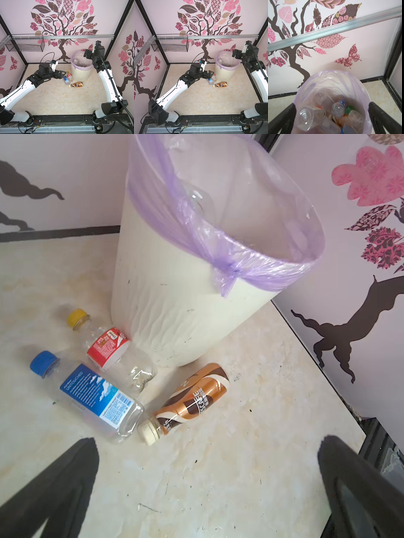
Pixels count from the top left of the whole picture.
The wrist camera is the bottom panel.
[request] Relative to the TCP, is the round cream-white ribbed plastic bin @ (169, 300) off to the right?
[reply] No
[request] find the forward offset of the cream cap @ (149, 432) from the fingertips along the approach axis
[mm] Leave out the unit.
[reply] 181
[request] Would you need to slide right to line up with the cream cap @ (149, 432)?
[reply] No
